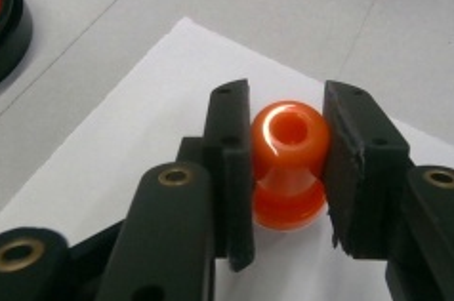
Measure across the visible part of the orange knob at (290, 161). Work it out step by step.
Real size ≈ 3.2 cm
Edge pixels: (290, 101), (290, 229)
Size in the image = 229 - 101 = 128 px
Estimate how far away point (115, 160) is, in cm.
12.8
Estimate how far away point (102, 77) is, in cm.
14.3
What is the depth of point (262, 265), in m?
0.117
